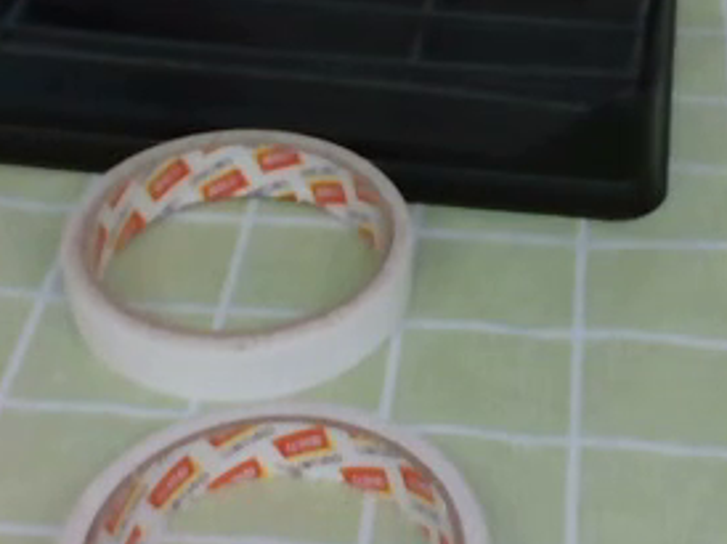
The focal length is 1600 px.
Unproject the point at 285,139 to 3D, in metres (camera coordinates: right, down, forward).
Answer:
(-0.022, -0.038, 0.463)

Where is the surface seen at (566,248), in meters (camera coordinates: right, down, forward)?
(0.058, -0.007, 0.458)

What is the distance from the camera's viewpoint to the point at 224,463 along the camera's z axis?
381 mm

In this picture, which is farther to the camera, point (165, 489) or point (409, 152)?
point (409, 152)

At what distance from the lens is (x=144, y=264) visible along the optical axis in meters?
0.450

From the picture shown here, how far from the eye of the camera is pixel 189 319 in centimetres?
43.3

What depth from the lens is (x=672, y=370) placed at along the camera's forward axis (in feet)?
1.374

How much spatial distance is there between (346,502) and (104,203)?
11.6 centimetres

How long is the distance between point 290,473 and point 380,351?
5.1 centimetres

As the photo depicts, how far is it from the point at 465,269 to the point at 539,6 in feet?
0.369

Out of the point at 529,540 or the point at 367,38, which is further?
the point at 367,38

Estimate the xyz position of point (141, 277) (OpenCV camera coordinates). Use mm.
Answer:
(-60, 1, 446)

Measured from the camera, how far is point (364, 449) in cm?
37.9

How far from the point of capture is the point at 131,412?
0.407 metres

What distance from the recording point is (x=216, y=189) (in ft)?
1.534

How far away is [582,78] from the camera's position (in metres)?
0.474

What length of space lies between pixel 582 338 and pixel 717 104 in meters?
0.124

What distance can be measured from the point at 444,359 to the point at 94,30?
169 millimetres

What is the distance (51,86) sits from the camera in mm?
476

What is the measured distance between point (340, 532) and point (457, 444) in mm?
40
